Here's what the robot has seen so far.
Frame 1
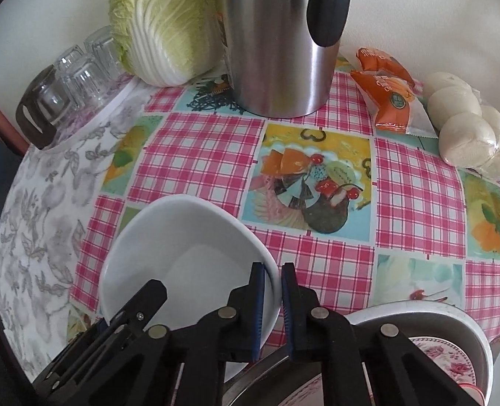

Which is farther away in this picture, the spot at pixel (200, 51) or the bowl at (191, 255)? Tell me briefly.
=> Farther: the spot at pixel (200, 51)
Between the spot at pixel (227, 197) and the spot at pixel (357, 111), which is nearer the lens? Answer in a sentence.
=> The spot at pixel (227, 197) sits closer.
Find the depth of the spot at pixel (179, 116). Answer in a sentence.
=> It's about 25.6 centimetres away.
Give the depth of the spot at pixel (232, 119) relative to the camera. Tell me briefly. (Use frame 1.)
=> Close to 24.5 centimetres.
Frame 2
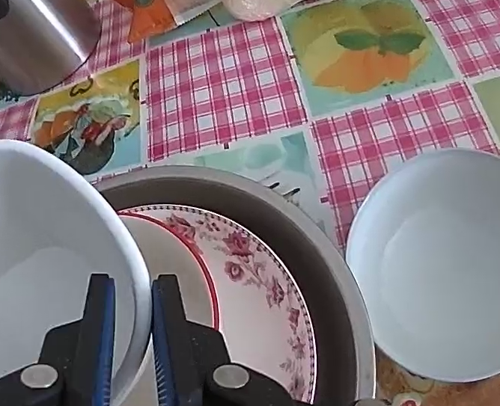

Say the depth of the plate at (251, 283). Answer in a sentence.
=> Its depth is about 23.5 centimetres.
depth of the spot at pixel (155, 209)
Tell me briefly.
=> Looks like 25.1 centimetres.
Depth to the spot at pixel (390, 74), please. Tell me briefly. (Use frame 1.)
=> Close to 21.9 centimetres.
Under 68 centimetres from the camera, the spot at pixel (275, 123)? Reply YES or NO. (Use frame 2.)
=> YES
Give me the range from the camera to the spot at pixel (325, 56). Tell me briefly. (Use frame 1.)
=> Maybe 17.8 centimetres.
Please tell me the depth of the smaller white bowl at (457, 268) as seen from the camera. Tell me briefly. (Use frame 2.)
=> Around 22.7 centimetres.
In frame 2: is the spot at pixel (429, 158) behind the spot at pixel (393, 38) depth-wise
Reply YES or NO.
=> NO
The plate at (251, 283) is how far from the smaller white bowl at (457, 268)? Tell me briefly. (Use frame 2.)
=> roughly 11.1 centimetres
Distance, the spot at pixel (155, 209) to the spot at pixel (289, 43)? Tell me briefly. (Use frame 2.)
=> Straight line: 18.9 centimetres.
